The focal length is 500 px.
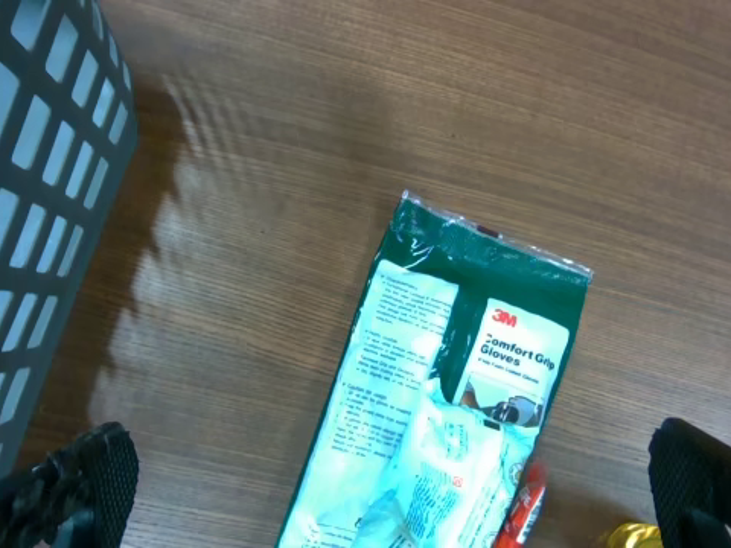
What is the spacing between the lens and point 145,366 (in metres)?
0.30

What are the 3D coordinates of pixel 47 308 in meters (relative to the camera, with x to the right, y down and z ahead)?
(-0.153, 0.017, 0.247)

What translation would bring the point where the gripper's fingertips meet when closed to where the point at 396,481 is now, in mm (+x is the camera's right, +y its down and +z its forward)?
(13, 82, 180)

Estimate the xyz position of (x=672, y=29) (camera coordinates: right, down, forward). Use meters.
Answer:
(0.230, -0.184, 0.354)

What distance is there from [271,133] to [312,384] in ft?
0.53

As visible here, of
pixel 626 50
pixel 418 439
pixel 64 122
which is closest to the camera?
pixel 64 122

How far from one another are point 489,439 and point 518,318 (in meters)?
0.08

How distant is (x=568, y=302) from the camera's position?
31.5cm

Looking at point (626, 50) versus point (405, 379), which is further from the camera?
point (626, 50)

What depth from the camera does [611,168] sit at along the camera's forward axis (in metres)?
0.34

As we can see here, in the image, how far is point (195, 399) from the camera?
297 millimetres

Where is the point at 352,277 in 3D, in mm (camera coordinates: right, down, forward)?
(-8, 2, 313)

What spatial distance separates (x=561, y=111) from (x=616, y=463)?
0.24 meters

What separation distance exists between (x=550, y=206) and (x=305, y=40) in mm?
199

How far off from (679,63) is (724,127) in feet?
0.19

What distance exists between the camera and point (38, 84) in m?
0.18

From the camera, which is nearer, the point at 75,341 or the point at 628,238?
the point at 75,341

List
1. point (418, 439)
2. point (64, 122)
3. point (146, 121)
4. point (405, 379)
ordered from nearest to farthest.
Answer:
point (64, 122) → point (418, 439) → point (405, 379) → point (146, 121)

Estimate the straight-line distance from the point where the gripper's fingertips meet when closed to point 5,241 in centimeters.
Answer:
17.6

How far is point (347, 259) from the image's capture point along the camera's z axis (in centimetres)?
31.4

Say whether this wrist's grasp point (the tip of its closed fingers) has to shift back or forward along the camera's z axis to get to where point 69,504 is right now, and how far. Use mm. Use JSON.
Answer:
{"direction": "back", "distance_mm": 17}

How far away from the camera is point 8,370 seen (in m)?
0.23

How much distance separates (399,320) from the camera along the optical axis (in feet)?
0.97

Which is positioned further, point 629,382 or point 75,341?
point 629,382

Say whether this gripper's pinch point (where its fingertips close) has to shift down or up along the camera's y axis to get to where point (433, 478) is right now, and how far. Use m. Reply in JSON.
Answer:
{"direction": "down", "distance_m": 0.075}

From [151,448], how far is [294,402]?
0.09 metres

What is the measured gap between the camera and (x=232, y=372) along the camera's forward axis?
300 mm
